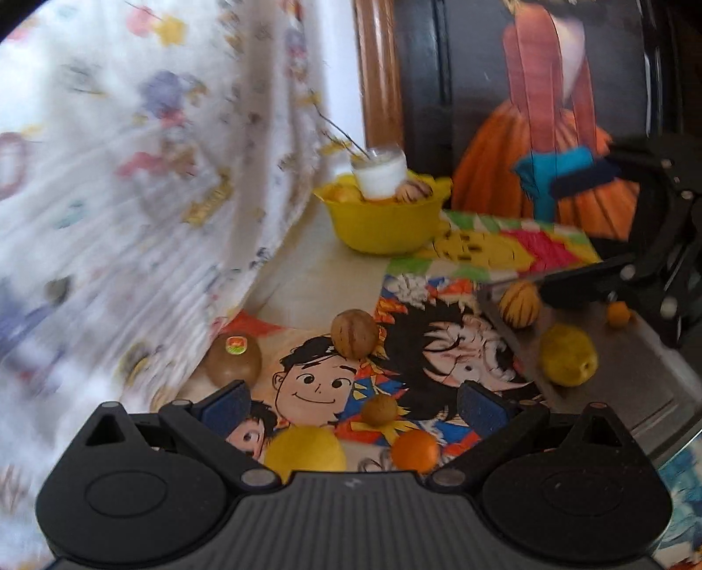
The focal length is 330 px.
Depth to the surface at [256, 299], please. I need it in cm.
Relative to the camera, the surface at [256, 299] sits at a depth of 39.8 centimetres.
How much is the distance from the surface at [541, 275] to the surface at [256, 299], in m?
As the crow flies, the surface at [541, 275] to the surface at [256, 299] is 0.382 metres.
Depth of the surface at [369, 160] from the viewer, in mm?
The camera sees the surface at [369, 160] at a depth of 434 millimetres.
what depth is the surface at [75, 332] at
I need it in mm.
The surface at [75, 332] has a depth from the camera of 129 millimetres.
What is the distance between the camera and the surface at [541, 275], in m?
From where the picture was taken, the surface at [541, 275] is about 0.393 metres away.
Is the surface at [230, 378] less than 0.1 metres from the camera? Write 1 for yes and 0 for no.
0
